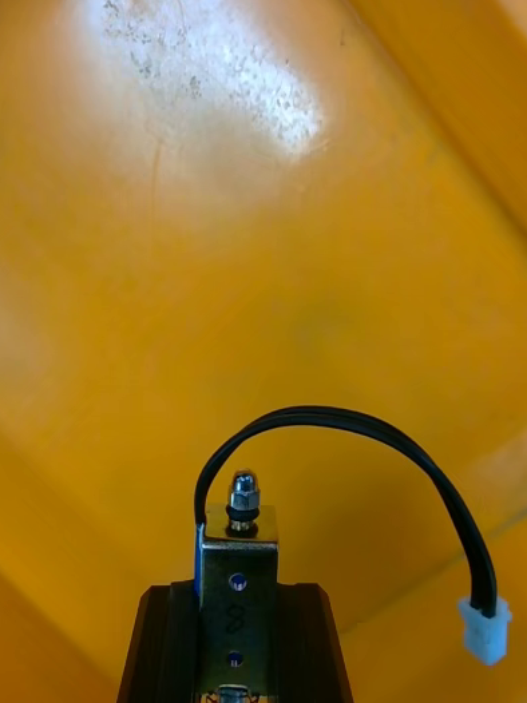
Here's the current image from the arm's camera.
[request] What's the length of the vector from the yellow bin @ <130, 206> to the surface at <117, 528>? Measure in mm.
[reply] about 140 millimeters
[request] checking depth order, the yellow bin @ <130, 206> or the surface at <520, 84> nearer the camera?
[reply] the surface at <520, 84>
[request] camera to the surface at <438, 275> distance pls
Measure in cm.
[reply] about 21 centimeters
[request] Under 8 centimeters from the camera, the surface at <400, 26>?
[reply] no
